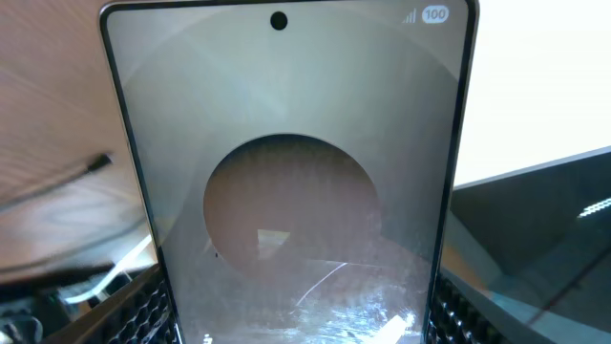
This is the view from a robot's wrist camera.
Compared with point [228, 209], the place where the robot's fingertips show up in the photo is lower.
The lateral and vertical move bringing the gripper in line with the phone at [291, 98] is 3 millimetres left and 56 millimetres up.
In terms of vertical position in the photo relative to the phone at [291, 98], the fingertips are further down.
